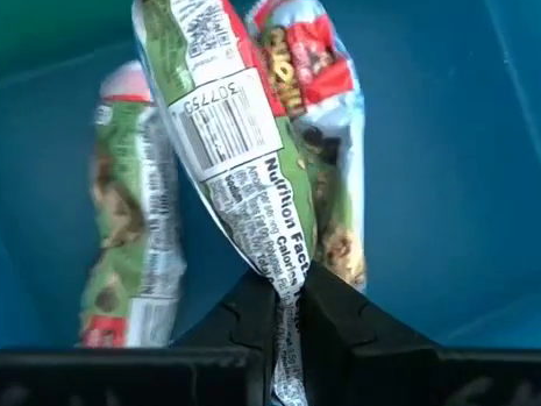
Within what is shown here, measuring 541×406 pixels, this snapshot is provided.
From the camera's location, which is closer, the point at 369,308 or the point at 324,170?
the point at 369,308

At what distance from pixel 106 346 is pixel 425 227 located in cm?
13.9

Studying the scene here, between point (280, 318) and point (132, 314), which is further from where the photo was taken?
point (132, 314)

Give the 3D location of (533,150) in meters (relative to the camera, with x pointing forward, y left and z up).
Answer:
(0.184, -0.124, 0.025)

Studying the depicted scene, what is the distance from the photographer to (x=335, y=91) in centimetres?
13.1

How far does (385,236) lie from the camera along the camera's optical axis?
168mm

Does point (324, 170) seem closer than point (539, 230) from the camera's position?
Yes

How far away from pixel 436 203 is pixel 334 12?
3.81 inches

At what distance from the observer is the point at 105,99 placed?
128 mm

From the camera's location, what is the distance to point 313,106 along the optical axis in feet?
0.43

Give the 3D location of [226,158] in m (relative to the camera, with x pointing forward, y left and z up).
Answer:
(0.086, 0.010, 0.010)

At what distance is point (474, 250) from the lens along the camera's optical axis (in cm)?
17.6

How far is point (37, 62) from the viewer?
0.460 ft

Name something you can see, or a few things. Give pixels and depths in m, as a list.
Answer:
- granola bar (237, 135): 0.086 m
- blue bin (476, 159): 0.179 m

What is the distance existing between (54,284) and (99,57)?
0.303ft

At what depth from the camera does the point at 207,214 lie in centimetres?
15.1

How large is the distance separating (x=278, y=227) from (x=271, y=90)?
34 mm

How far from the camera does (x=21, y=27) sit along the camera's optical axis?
122 mm
